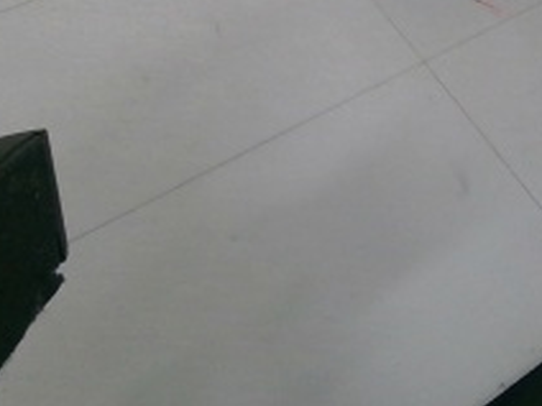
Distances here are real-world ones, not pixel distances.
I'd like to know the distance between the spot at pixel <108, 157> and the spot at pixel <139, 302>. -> 2.0 inches.
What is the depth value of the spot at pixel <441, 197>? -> 7.2 inches.
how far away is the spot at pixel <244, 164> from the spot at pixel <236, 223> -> 0.8 inches.
